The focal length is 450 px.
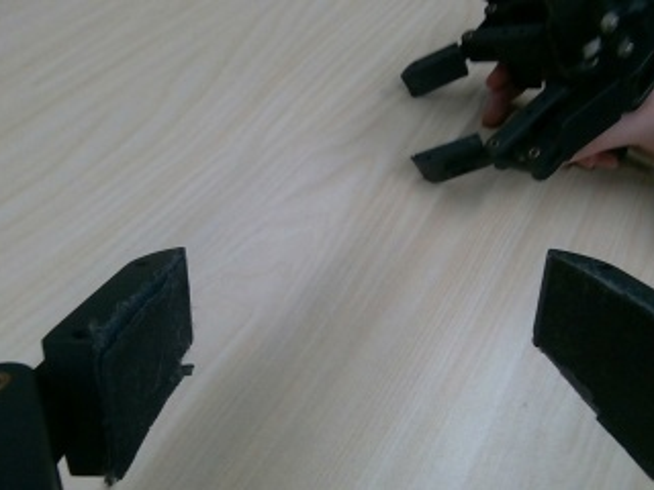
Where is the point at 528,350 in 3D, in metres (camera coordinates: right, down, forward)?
(0.107, 0.056, 0.235)

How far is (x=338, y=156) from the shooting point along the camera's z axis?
27.8 centimetres

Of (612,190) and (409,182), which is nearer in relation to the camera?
(409,182)

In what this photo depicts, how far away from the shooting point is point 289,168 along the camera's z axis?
0.27 m

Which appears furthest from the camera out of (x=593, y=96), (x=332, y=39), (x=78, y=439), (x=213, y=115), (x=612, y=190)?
(x=332, y=39)

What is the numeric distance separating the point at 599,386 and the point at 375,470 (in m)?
0.14

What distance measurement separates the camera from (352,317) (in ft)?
0.75

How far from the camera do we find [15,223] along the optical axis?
221 mm

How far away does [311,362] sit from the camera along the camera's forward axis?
21.4 cm

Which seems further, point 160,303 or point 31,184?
point 31,184

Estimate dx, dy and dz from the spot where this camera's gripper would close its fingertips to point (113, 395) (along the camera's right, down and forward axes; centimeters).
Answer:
(-4.0, 1.5, -4.9)

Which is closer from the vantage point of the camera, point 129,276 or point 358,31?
point 129,276

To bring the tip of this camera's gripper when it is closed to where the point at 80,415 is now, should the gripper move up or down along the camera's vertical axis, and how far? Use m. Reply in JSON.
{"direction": "down", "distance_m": 0.017}

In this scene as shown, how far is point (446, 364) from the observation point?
0.22 m

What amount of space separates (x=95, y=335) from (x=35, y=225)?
19.8 cm

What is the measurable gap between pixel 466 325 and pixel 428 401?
4.7cm

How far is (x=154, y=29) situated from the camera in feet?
0.99

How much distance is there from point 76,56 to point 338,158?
0.18 meters

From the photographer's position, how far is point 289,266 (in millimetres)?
236

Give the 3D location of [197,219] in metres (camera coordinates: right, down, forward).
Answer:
(-0.070, -0.014, 0.240)

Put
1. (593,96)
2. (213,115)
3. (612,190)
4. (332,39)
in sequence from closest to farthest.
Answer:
(593,96) < (213,115) < (612,190) < (332,39)

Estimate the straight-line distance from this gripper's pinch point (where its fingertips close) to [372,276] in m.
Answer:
0.13

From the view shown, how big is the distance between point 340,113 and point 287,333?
0.511ft

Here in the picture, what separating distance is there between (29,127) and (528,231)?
0.981ft

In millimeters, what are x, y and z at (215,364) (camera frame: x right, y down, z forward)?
(-52, 56, 206)

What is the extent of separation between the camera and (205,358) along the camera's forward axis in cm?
20.6

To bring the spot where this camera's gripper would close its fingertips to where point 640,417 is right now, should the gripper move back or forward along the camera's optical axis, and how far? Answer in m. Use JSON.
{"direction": "back", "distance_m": 0.044}
